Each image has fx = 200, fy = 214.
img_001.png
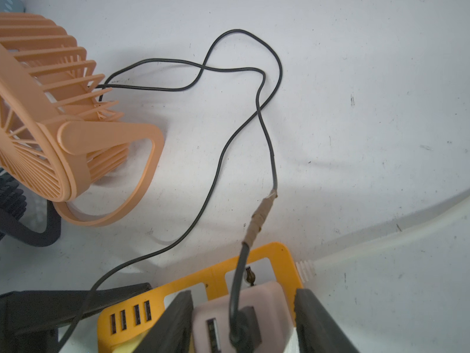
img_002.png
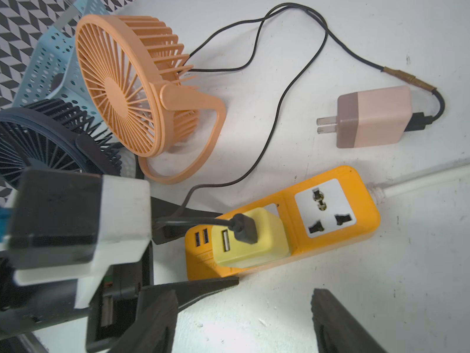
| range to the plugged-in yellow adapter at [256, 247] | 4.6 inches |
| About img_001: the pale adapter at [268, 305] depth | 3.1 inches |
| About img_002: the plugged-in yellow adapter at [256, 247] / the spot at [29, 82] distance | 23.1 inches |
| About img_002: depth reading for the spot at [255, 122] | 9.1 inches |
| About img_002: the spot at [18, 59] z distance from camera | 18.5 inches |
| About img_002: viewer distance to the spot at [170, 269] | 8.3 inches |
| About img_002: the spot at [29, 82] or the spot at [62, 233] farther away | The spot at [29, 82] |
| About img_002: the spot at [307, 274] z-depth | 6.3 inches |
